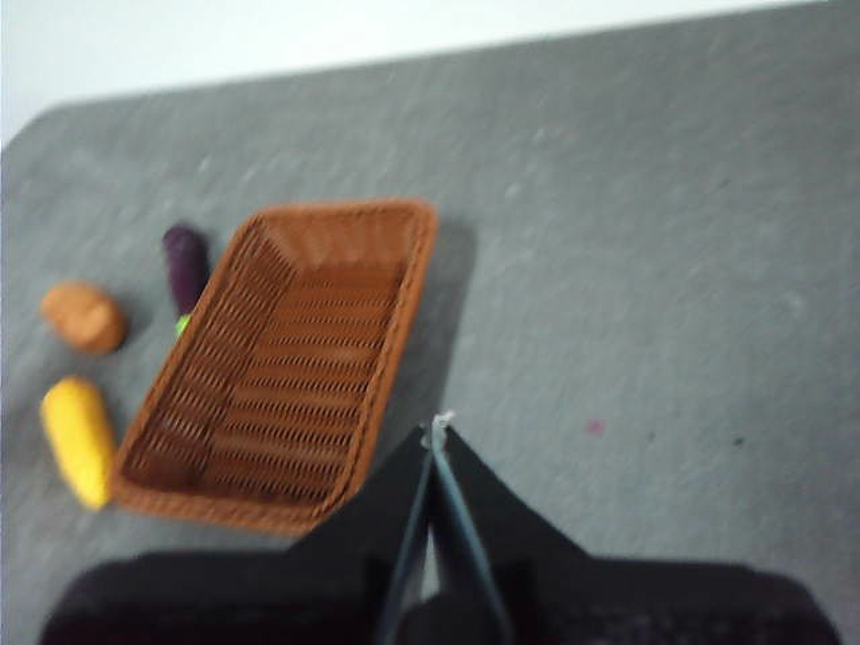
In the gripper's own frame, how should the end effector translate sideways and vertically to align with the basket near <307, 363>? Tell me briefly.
Shift 4.4 in to the left and 5.7 in down.
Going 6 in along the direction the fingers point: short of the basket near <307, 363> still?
Yes.
